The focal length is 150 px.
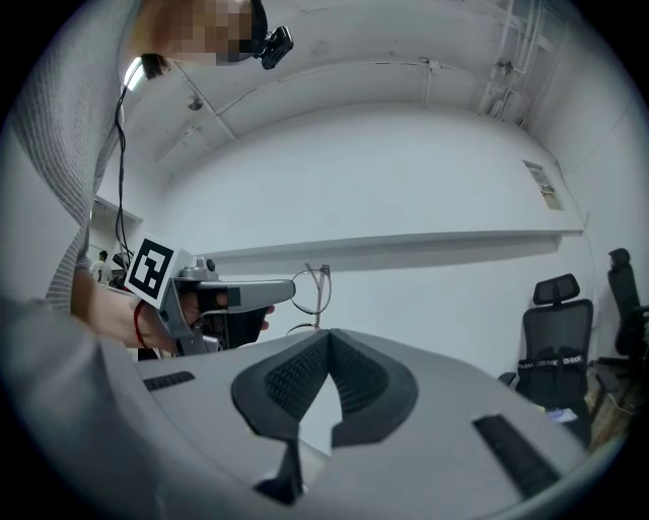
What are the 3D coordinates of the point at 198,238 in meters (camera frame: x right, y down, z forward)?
(-1.200, -0.171, 1.155)

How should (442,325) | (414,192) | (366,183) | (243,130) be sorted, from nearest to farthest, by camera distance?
(442,325) → (414,192) → (366,183) → (243,130)

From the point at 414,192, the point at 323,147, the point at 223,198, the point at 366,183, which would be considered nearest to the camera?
the point at 414,192

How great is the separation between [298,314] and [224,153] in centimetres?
204.0

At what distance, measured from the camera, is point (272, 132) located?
1.322 m

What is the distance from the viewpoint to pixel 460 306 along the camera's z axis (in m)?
0.705

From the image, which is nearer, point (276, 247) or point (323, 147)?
point (276, 247)

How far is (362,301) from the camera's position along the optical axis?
85.3cm

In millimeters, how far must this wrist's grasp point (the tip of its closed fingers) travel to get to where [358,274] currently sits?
820

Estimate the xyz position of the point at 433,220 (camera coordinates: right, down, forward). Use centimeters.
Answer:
(59.4, -20.1, 74.9)

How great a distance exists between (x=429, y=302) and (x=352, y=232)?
23.71 inches

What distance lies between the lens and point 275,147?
122.2cm

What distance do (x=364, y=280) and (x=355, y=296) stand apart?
0.105 metres

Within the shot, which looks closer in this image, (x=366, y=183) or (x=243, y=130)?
(x=366, y=183)

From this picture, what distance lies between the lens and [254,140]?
136.5 cm

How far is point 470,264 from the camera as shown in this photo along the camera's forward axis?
29.58 inches

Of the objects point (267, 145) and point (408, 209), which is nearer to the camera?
point (408, 209)

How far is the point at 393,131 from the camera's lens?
982 millimetres

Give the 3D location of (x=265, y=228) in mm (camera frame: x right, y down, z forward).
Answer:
(-429, -195, 987)

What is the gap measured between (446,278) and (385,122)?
52.88 inches

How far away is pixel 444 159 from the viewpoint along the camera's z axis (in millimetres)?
846

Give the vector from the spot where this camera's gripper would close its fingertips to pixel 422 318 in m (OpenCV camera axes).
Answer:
(0.539, 0.296, 0.640)

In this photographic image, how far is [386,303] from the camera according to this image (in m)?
0.819

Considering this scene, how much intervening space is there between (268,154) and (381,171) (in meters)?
1.039

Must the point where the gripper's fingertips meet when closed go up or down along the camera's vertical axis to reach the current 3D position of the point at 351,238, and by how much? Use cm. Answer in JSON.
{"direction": "up", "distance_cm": 15.4}

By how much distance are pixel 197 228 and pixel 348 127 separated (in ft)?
5.519

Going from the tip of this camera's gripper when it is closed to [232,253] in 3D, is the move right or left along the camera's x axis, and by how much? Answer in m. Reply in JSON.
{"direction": "left", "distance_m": 0.687}
